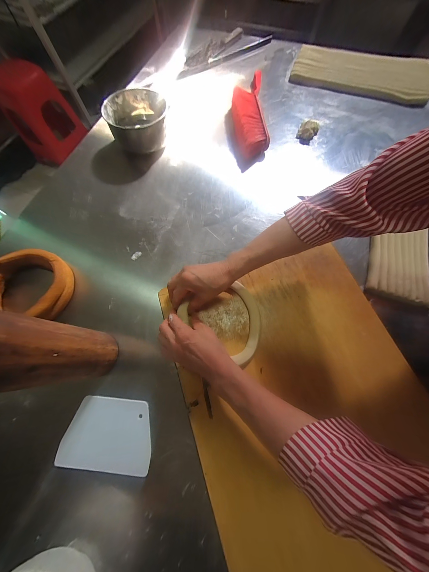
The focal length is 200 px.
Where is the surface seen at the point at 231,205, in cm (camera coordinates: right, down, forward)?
(4.3, -20.4, 49.4)

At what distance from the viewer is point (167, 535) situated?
0.949 ft

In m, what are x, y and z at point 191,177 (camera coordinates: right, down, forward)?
(-0.062, -0.295, 0.534)

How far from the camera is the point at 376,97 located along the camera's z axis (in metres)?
0.66

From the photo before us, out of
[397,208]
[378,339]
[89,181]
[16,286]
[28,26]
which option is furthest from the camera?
[28,26]

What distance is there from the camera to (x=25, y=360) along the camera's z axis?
19.3 cm

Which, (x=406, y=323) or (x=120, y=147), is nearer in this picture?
(x=406, y=323)

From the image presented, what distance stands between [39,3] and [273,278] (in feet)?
7.60

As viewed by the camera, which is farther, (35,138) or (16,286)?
(35,138)

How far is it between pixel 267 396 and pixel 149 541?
282 millimetres

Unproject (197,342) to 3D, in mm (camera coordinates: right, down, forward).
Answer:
(-26, 88, 308)

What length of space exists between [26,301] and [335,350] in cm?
66.8

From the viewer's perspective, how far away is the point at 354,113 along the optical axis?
24.54 inches

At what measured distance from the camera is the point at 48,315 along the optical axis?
1.258 feet

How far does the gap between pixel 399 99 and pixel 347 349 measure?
86.1 cm

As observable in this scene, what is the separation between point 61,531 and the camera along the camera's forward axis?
1.016 feet

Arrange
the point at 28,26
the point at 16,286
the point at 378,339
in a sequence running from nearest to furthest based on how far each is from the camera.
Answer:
the point at 378,339
the point at 16,286
the point at 28,26

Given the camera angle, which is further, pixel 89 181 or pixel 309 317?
pixel 89 181

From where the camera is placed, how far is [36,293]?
46.0cm

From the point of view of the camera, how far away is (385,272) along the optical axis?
40.9cm

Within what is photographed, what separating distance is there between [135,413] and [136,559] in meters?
0.18

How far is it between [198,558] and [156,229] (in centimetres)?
57.2

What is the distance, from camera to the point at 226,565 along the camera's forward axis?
11.19 inches
